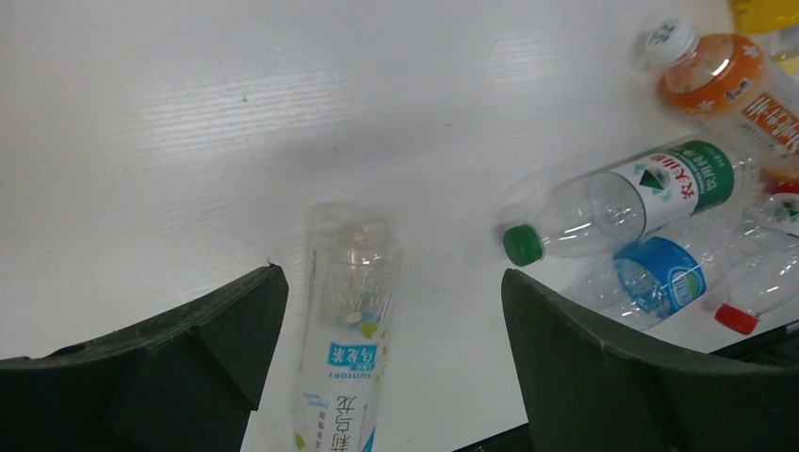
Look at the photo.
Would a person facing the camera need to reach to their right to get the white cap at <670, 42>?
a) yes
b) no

b

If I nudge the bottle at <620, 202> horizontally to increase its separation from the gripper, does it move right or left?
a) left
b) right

b

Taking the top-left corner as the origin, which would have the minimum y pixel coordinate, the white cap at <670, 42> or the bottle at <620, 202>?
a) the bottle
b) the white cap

b

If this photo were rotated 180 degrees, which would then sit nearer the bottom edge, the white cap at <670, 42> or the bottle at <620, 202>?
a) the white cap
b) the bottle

a

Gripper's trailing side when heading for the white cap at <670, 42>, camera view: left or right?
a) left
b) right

a

